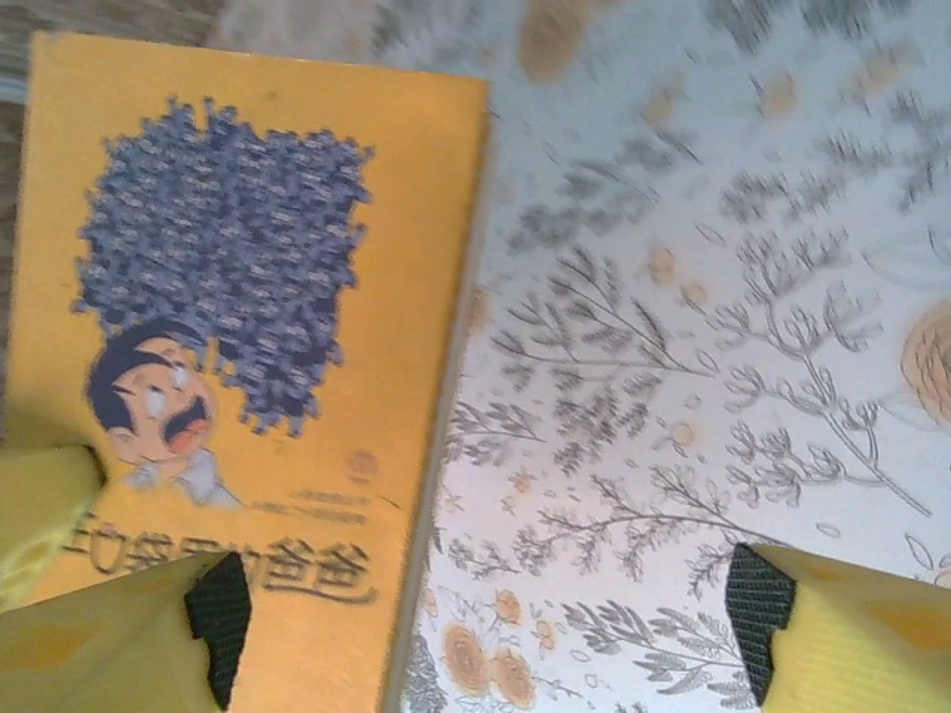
Question for the scene: gripper goes 20 cm ahead in its facing direction — is the yellow book located at (248, 229) still beyond it? Nope.
Left of the end effector or right of it, where's the yellow book located at (248, 229)? Left.
From the wrist camera's point of view, how high or low is the yellow book located at (248, 229) relative to the gripper's aim? 3.6 cm up.
